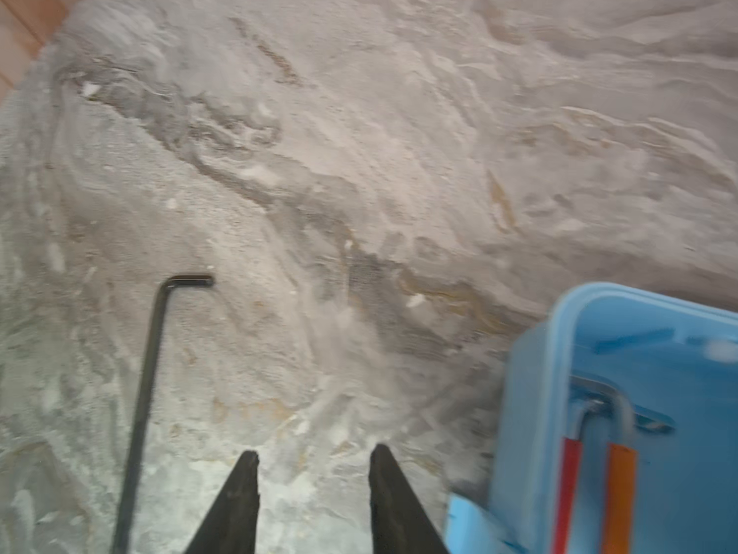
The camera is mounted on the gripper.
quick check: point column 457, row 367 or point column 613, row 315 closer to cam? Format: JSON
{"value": "point column 613, row 315"}

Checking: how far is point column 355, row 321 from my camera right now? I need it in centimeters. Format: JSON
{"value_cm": 24}

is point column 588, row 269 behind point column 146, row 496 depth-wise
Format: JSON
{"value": true}

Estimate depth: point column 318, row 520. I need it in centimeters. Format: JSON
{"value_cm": 20}

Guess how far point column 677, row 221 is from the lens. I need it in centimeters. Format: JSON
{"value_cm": 26}

